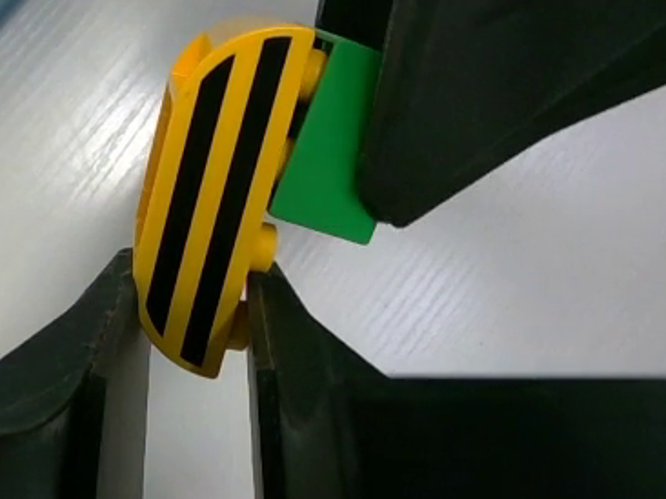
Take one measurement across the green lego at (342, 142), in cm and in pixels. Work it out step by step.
True size ≈ 3.1 cm
Opposite edges: (319, 230), (368, 47)
Apparent size = sqrt((368 - 319)^2 + (230 - 47)^2) = 189 px
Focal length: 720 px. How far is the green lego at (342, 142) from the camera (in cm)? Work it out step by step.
Depth = focal length * true size / apparent size = 720 * 3.1 / 189 = 11.8 cm
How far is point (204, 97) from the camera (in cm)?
11.4
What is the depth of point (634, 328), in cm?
29.7
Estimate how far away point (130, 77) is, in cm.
26.9
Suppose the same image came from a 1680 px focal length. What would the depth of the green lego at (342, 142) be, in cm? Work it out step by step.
Depth = focal length * true size / apparent size = 1680 * 3.1 / 189 = 27.6 cm
